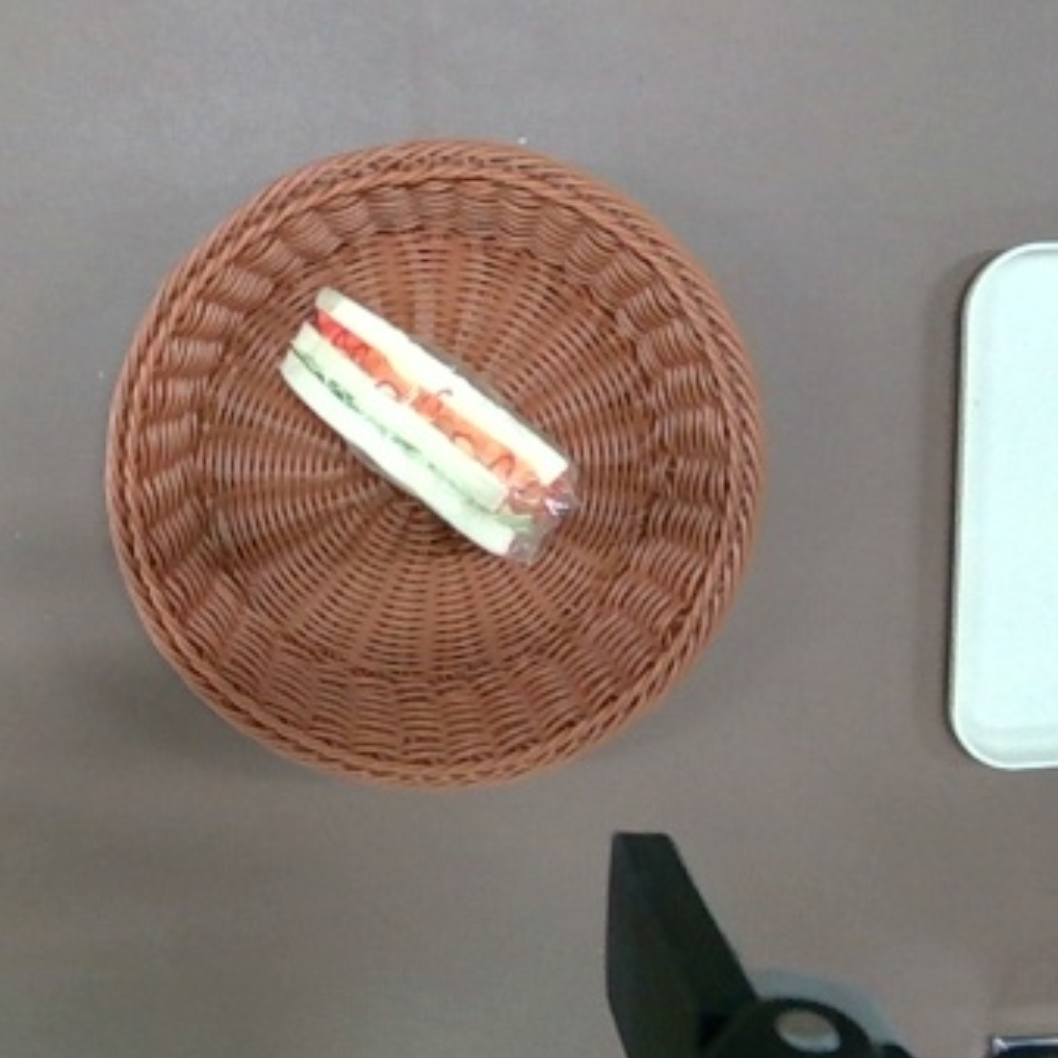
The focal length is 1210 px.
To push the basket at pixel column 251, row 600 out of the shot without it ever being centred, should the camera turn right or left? Right.
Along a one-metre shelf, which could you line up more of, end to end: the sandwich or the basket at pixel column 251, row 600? The sandwich.
